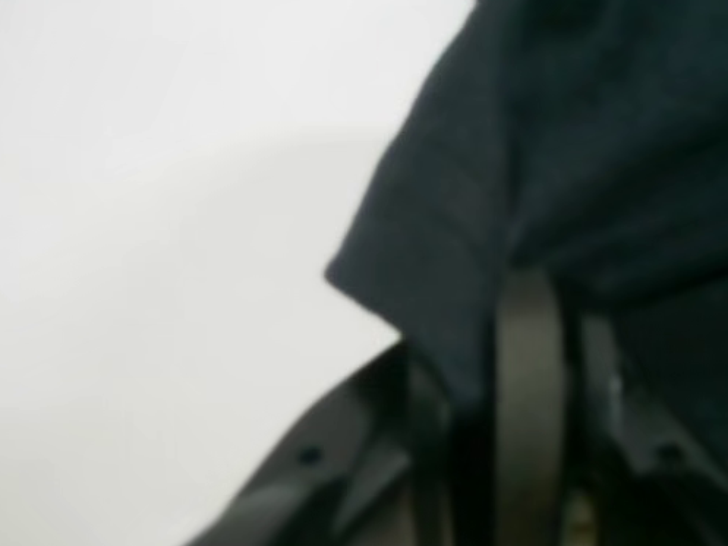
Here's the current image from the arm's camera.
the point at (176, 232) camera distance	29.6 cm
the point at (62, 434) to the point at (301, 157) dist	15.2 cm
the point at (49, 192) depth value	33.1 cm
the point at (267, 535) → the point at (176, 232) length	23.2 cm
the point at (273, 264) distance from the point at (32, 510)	15.8 cm
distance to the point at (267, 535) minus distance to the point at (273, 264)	-19.9 cm
